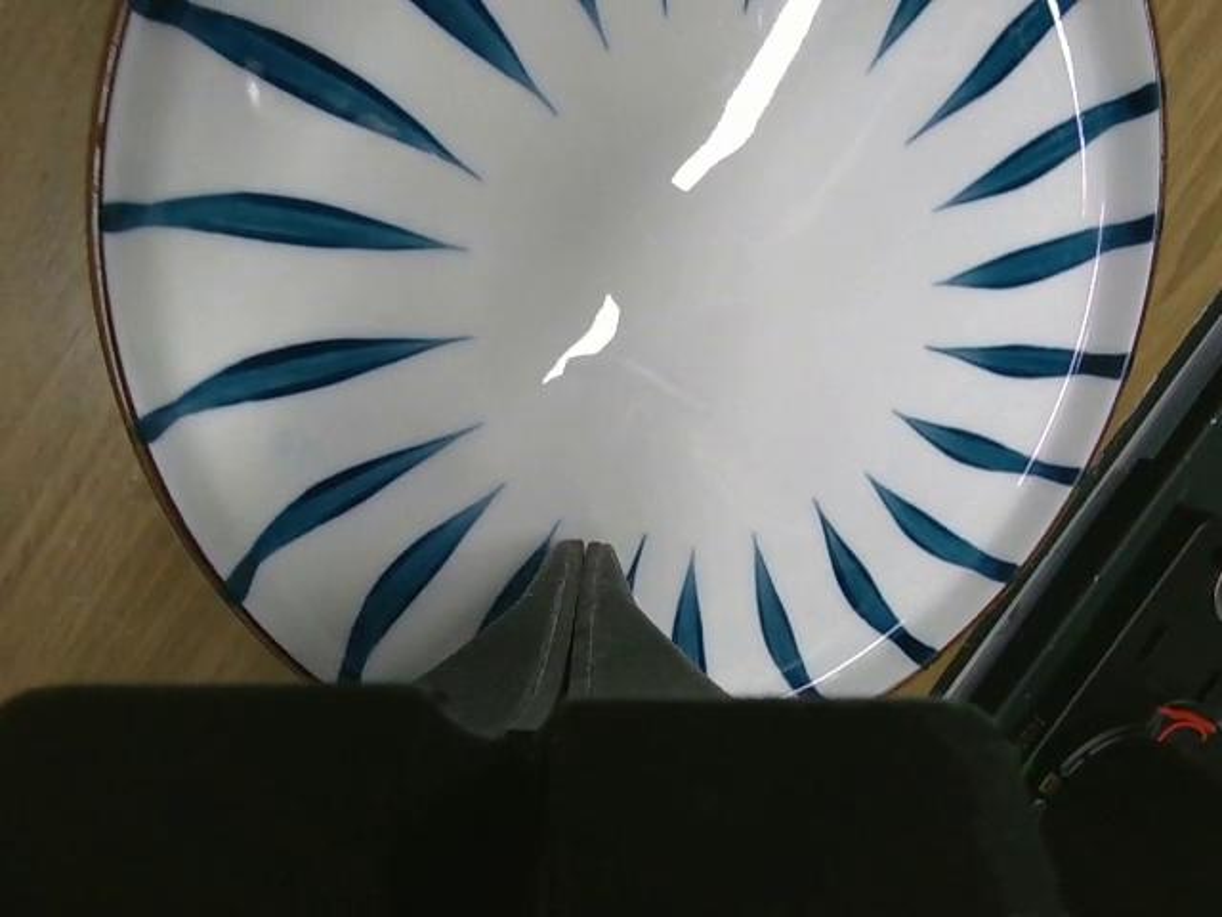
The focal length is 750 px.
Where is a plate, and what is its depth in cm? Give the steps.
Pixel: (753, 295)
Edges: (107, 348), (1131, 348)
Apparent size = 1131 − 107 = 1024 px
True size ≈ 21.4 cm
Distance from the camera = focal length × true size / apparent size = 750 × 21.4 / 1024 = 15.7 cm
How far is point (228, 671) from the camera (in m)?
0.15
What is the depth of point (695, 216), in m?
0.15
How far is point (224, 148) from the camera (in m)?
0.12
